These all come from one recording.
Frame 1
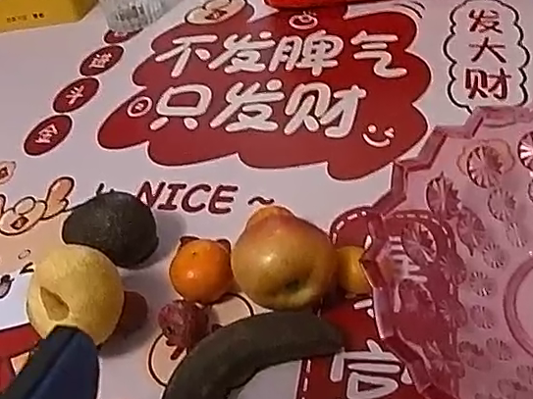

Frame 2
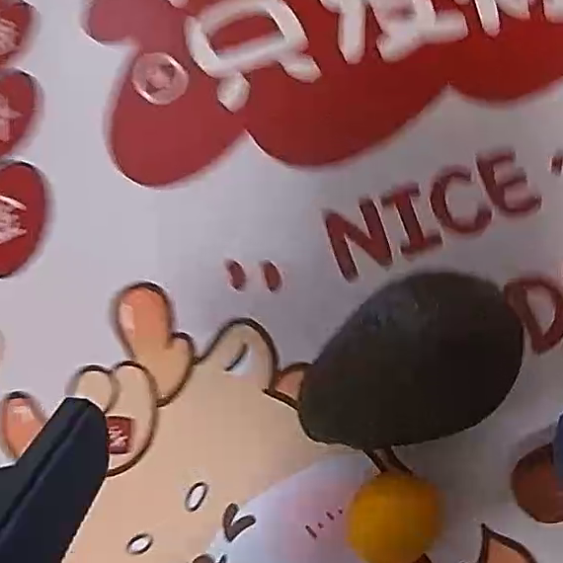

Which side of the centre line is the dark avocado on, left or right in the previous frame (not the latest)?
left
